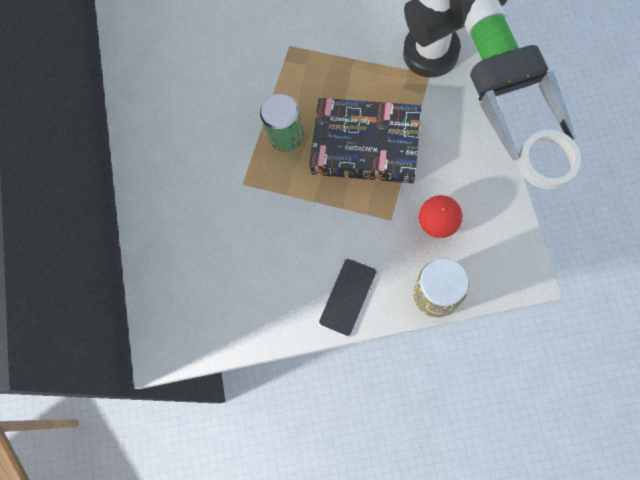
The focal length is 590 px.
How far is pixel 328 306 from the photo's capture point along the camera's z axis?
1096mm

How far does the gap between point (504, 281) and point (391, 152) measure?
1.054 feet

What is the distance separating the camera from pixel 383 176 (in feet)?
3.746

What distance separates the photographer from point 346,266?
1115mm

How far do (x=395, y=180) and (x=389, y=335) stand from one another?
0.990 feet

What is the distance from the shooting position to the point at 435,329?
1.891 m

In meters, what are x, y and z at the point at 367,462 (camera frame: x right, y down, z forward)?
(0.145, 0.680, 1.796)

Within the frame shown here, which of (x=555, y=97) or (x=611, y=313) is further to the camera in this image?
(x=611, y=313)

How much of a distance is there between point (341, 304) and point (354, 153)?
0.290 m

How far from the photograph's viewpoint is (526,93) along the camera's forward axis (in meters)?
2.096

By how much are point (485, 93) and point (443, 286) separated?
335mm

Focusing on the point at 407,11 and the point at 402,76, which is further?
the point at 402,76

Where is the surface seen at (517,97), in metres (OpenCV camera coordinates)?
(0.704, -0.508, 2.095)

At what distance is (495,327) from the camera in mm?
1878

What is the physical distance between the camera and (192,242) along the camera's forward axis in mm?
1162

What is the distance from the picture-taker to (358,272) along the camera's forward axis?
3.642 ft

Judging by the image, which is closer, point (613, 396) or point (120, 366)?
point (120, 366)
